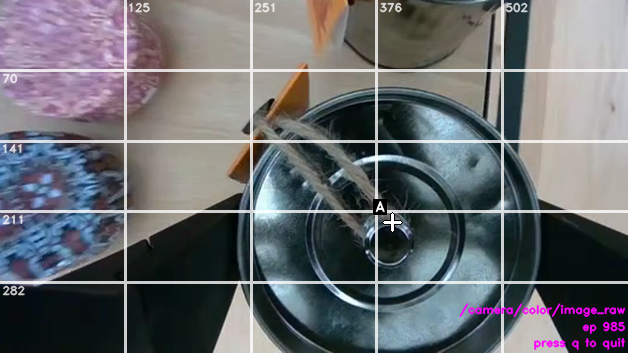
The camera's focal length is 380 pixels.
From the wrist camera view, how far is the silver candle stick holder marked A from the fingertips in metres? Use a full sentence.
The distance from the fingertips to the silver candle stick holder marked A is 0.022 meters.
